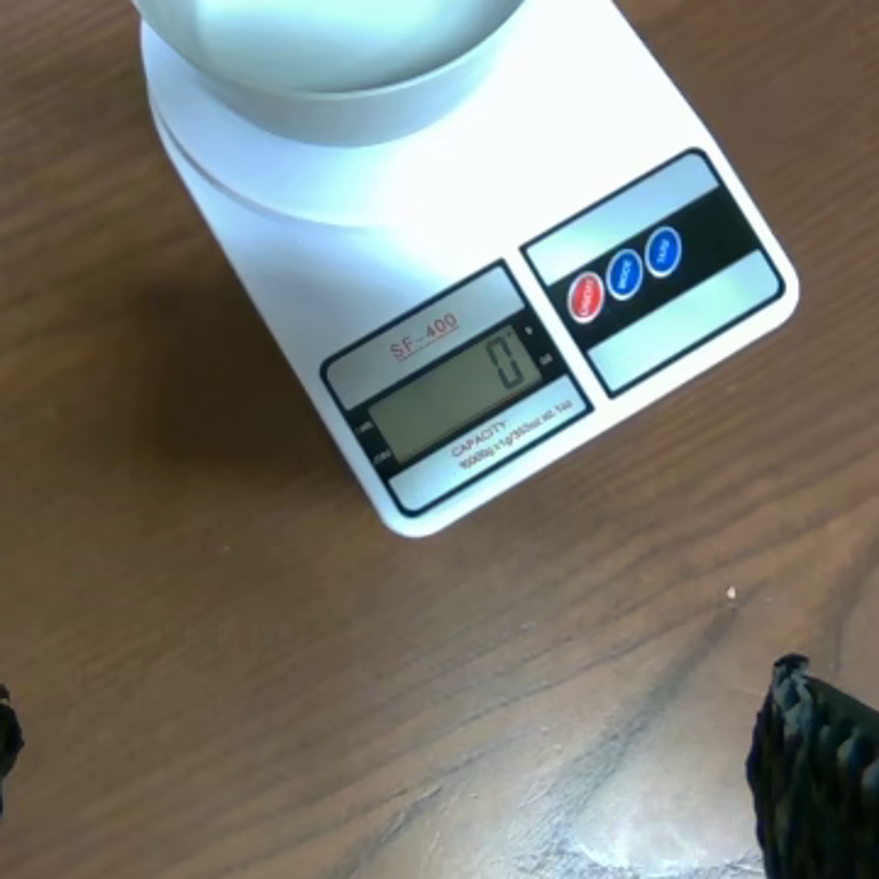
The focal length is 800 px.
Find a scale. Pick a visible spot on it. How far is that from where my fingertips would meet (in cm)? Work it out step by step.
Where the fingertips would meet: pixel (378, 721), depth ≈ 9.5 cm
Scale: pixel (509, 267), depth ≈ 24.6 cm
Ahead = object depth - fingertip depth = 24.6 - 9.5 = 15.1 cm
Right of the fingertips ≈ 3.9 cm
Down from the fingertips ≈ -8.8 cm
Distance = √(ahead² + right² + down²) = √(15.1² + 3.9² + (-8.8)²) = 17.9 cm
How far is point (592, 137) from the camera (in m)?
0.251
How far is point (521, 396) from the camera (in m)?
0.244
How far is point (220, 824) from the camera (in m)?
0.243
